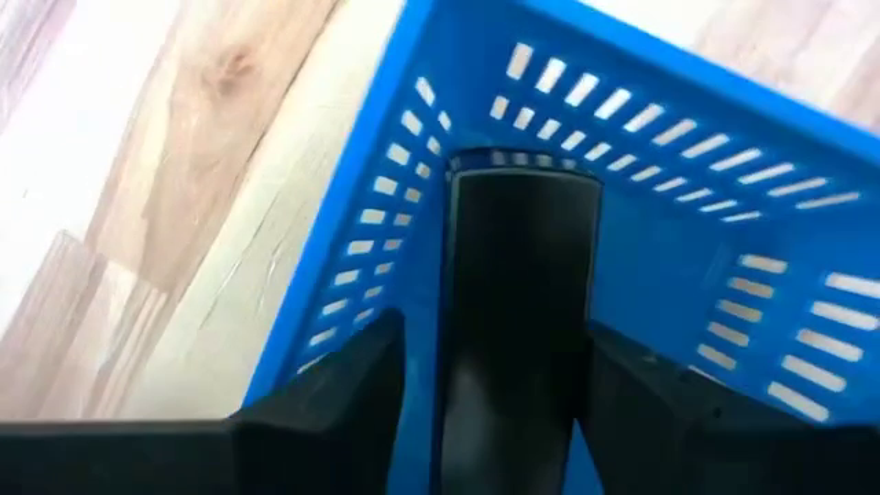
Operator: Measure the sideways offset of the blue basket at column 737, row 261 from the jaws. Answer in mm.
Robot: Right: 79 mm.
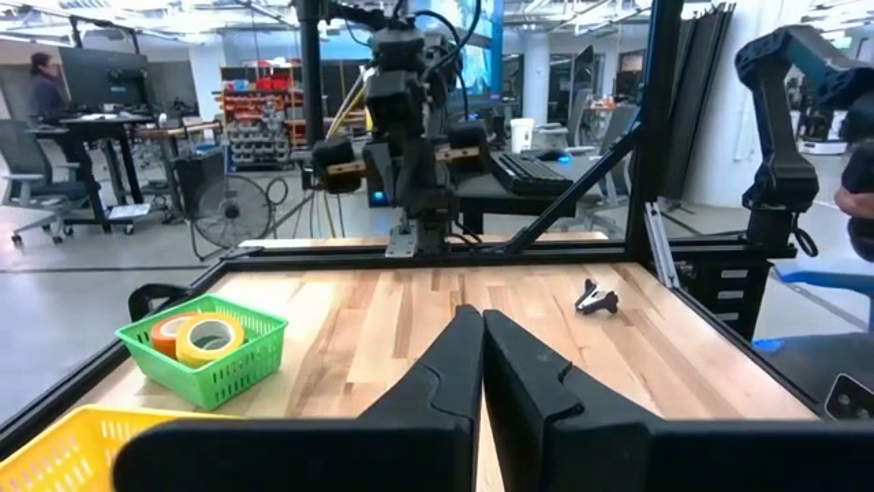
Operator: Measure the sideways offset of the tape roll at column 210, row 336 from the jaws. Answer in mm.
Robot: Left: 250 mm.
